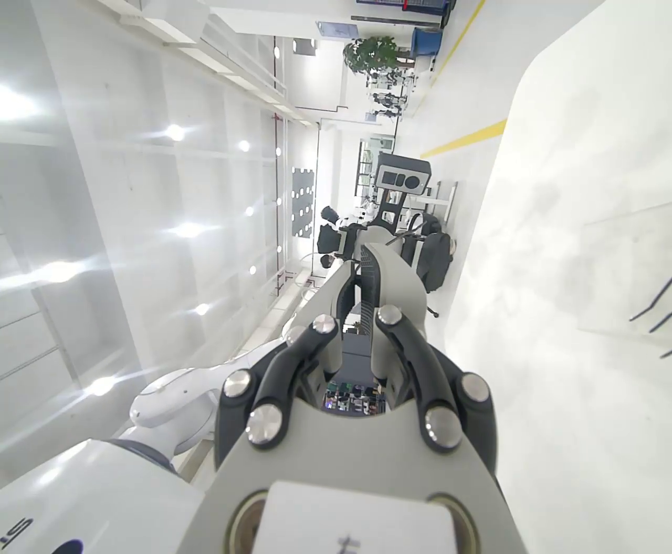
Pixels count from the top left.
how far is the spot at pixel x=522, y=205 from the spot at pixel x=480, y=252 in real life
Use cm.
12.4 cm.
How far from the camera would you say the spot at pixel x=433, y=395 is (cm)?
6.4 cm.
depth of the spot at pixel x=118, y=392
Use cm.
374.0 cm.
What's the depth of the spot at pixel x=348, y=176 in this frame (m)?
7.268 m.
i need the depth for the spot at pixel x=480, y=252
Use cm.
46.2 cm.
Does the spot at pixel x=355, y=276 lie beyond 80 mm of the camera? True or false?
True.
